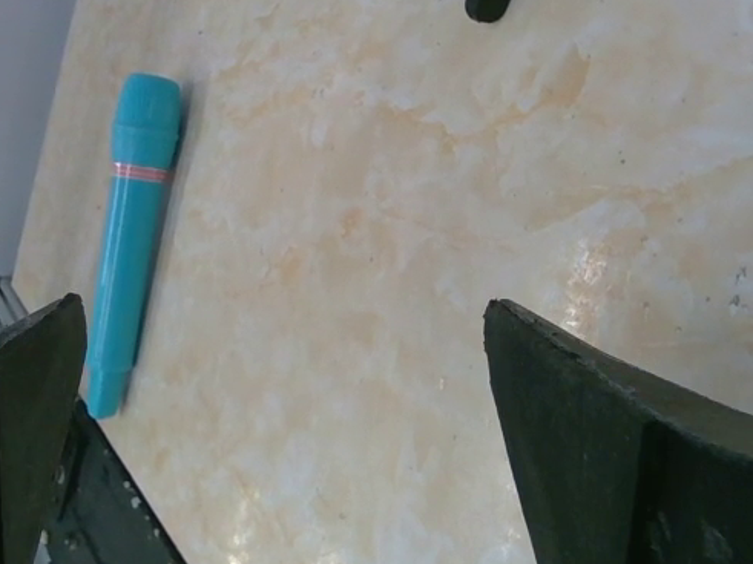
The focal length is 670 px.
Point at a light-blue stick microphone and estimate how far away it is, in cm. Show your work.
Location: (146, 123)
Opposite edges: (113, 415), (152, 75)
Size in the image = √((152 − 113)² + (415 − 75)²) = 342 px
Physical size ≈ 23.3 cm
Depth = focal length × physical size / size in the image = 670 × 23.3 / 342 = 45.6 cm
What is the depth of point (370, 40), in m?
0.308
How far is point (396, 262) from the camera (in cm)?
27.1
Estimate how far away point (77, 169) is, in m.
0.642
